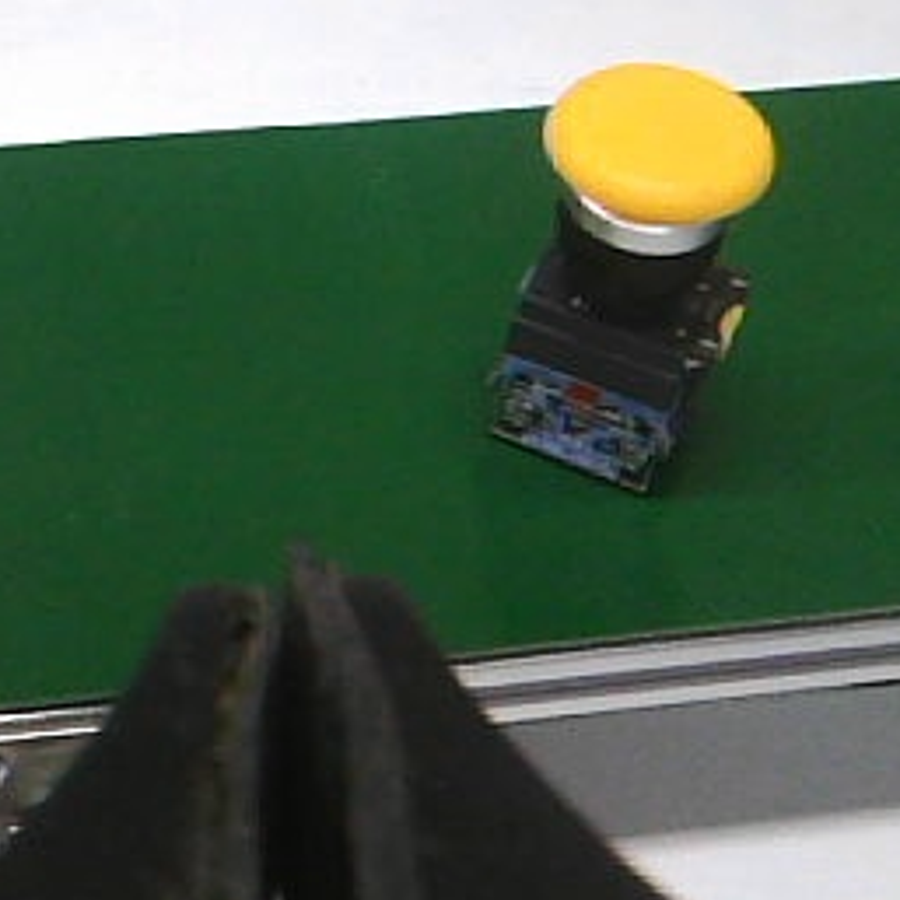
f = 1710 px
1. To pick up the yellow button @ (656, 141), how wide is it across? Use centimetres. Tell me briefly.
A grasp on the yellow button @ (656, 141) requires a jaw opening of about 3.7 cm.
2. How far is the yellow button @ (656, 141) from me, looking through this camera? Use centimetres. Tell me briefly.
The range from the camera to the yellow button @ (656, 141) is 28.6 cm.
